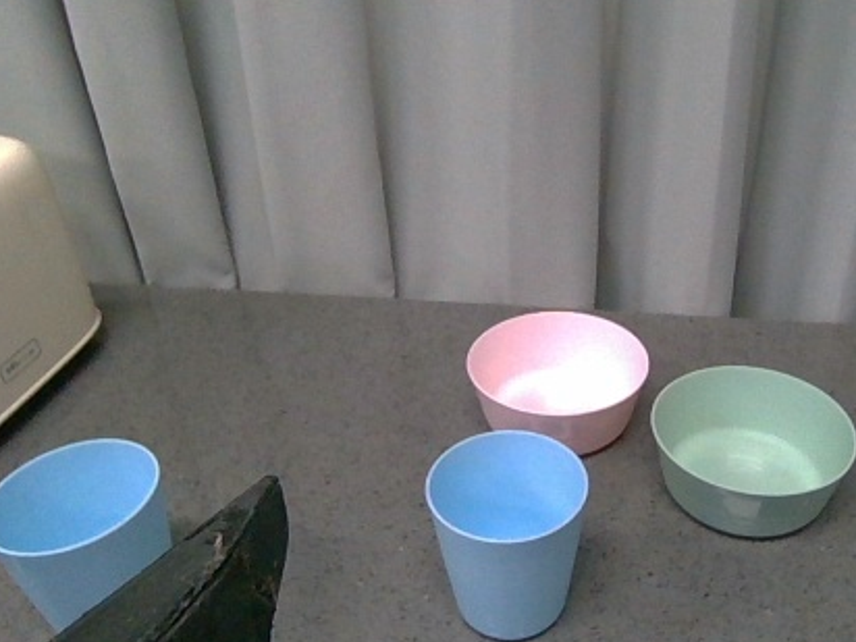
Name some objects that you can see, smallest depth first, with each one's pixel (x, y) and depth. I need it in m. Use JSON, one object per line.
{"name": "blue plastic cup", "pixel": [505, 507], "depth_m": 0.439}
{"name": "pink bowl", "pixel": [576, 379], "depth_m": 0.594}

